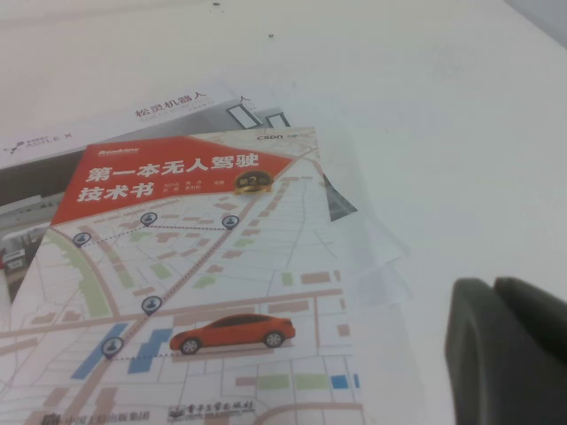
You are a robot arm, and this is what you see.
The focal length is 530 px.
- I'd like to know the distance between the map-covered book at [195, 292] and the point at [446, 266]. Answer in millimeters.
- Straight line: 141 mm.
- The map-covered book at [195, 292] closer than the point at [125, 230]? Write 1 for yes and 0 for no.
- 1
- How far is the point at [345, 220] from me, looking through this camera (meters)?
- Around 0.337 m.
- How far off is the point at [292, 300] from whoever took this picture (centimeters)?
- Approximately 27.6 cm.
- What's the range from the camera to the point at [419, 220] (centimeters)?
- Roughly 33.5 cm from the viewpoint.
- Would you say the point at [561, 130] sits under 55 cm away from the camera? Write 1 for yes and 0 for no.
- 1
